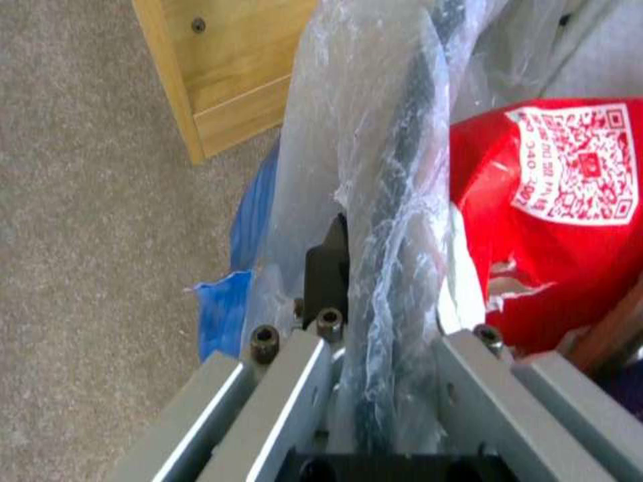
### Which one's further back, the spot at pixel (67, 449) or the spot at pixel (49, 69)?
the spot at pixel (49, 69)

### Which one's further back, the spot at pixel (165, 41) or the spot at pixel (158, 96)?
the spot at pixel (158, 96)

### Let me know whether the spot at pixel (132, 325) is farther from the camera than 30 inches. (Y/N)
N

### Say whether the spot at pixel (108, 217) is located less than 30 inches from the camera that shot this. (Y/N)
Y

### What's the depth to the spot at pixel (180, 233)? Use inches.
15 inches

